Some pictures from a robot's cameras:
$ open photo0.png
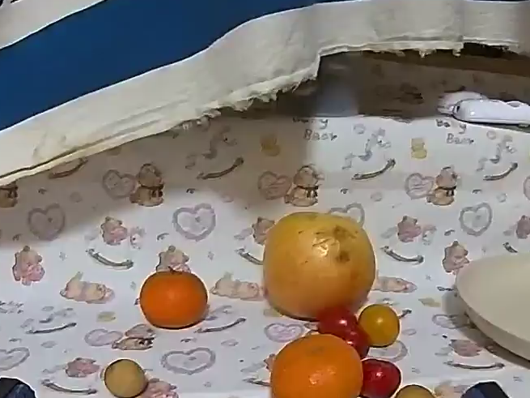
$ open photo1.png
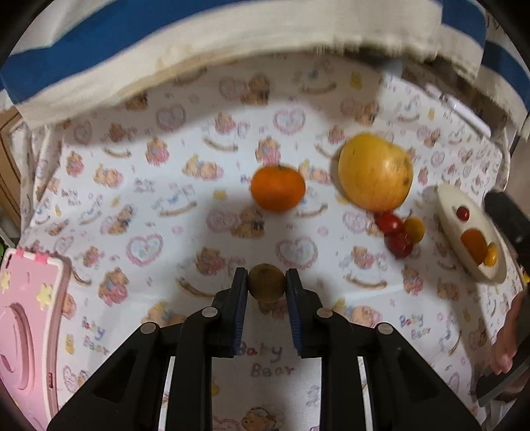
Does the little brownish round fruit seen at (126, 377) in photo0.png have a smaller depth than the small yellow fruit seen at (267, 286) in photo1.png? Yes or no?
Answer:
No.
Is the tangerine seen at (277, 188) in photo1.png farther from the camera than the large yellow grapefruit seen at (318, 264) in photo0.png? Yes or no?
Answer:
No.
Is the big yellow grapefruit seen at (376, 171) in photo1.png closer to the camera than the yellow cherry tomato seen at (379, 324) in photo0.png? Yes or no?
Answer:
Yes.
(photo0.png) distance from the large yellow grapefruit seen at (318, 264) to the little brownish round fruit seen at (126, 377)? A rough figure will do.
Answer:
15 cm.
